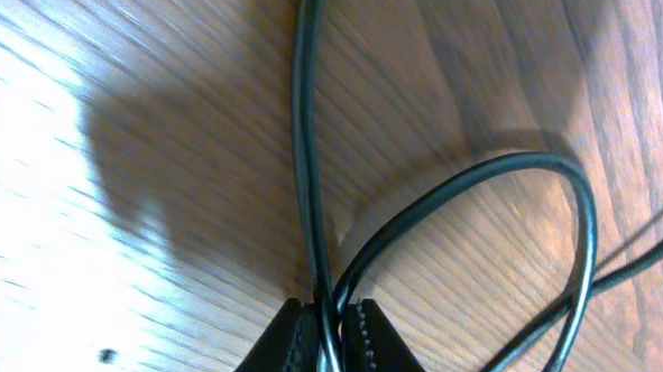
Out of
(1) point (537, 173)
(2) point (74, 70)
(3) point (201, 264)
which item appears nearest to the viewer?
(2) point (74, 70)

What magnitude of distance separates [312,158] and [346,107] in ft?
0.04

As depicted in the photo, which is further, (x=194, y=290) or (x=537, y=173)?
(x=537, y=173)

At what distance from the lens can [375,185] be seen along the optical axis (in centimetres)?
9.1

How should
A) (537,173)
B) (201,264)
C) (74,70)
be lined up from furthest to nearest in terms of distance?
(537,173) > (201,264) > (74,70)

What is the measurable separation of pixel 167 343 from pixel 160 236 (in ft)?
0.10

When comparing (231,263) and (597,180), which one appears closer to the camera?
(231,263)

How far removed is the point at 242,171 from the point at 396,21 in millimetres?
45

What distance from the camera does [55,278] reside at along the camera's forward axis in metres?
0.07

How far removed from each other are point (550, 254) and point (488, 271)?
26 mm

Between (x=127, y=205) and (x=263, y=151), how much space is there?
3.0 centimetres

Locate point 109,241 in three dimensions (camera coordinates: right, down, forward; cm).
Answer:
(-4.6, 1.2, 7.5)

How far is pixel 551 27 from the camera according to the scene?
0.287ft

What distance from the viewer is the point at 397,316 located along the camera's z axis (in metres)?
0.12

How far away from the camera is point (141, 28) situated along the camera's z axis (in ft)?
0.20

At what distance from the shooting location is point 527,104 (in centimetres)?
9.5

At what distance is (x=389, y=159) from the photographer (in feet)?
0.29

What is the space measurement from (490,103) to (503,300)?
7.7 cm

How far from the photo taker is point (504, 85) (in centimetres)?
9.0

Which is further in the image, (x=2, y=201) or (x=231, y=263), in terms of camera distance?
(x=231, y=263)

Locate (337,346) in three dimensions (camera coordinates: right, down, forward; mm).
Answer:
(1, 42, 95)

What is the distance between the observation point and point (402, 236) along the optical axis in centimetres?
10.1

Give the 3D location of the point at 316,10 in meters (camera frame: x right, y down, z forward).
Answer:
(-0.003, -0.033, 0.068)
